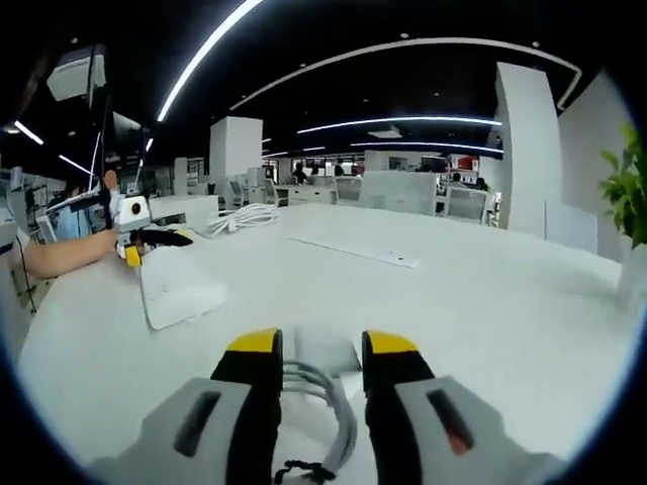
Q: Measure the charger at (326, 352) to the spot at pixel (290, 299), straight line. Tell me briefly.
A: Just about 9.5 cm.
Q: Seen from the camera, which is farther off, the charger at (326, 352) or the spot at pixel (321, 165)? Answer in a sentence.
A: The spot at pixel (321, 165) sits farther back.
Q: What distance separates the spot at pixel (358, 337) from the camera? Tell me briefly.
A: 17.6 cm.
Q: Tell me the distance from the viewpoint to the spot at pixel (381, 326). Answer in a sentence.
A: That's 19.0 cm.
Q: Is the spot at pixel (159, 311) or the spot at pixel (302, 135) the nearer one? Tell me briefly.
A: Should be the spot at pixel (159, 311).
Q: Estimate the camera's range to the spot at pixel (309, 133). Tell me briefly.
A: Approximately 488.6 cm.
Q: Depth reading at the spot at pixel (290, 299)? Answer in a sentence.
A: I'd say 23.9 cm.
